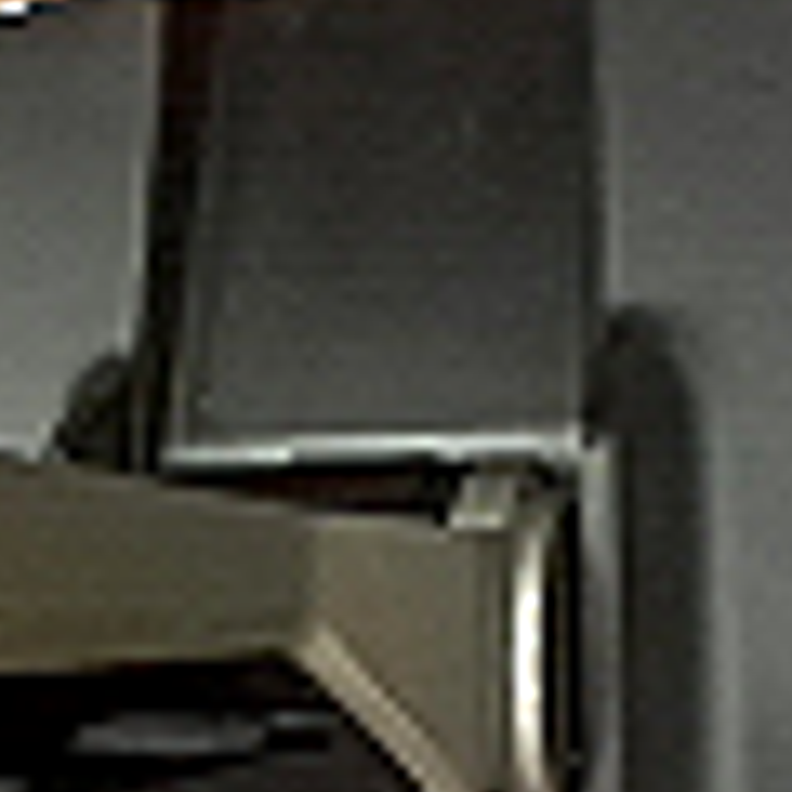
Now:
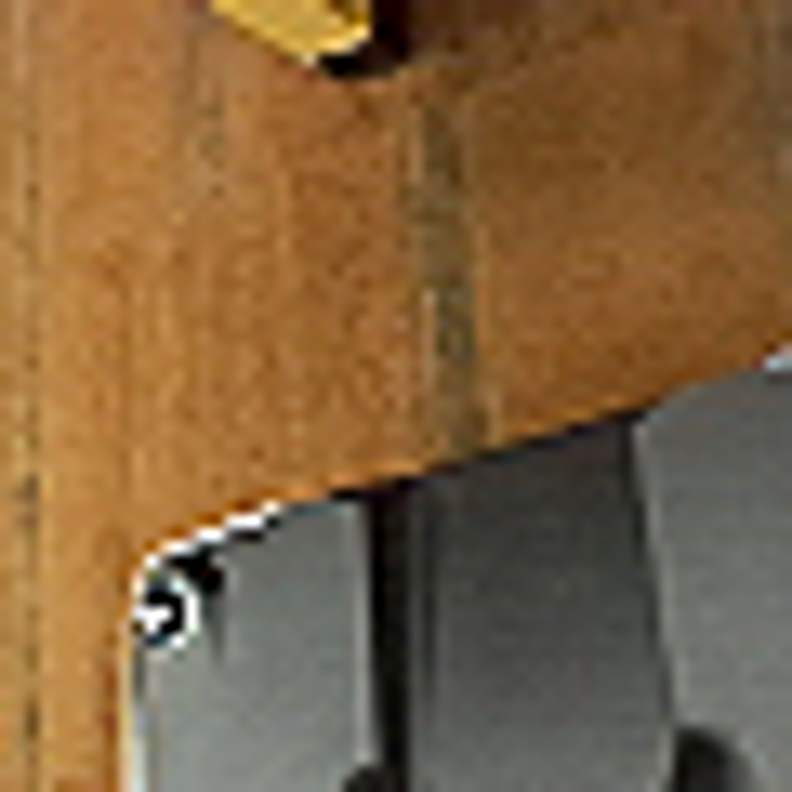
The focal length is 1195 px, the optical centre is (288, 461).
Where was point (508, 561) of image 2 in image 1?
[363, 99]
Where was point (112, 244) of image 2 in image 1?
out of view
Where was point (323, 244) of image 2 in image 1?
out of view
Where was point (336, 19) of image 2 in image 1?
out of view
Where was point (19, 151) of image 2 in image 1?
out of view
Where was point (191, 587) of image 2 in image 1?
out of view
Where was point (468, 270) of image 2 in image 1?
out of view
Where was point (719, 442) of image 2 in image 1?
out of view
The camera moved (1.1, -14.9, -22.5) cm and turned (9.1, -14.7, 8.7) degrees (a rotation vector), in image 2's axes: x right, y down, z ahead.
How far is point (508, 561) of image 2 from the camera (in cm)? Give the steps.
Match in image 1: (363, 99)
Lens distortion: small
Corrected for the turn = (363, 99) rotated by (-9.1, 14.7, -8.7) degrees = (631, 257)
Shift in y = 257 - 561 = -304 px
Pixels from centre = 257 - 461 = -204 px
Depth = (focal length × move down - pixels from centre × move ahead) / shift = (1195 × (-14.9) - (-204) × (-22.5)) / (-304) = (-17805.5 - 4590) / (-304) = -22395.5 / (-304) = 73.7 cm
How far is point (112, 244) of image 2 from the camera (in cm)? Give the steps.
Match in image 1: out of view, so can't triangulate
Estimated depth ≈ 138.6 cm
